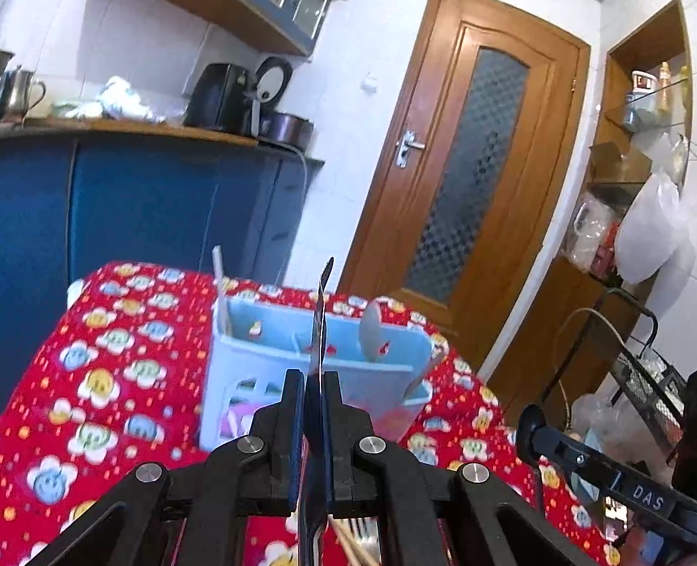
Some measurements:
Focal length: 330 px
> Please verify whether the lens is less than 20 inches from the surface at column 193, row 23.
No
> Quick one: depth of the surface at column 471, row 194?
About 1419 millimetres.
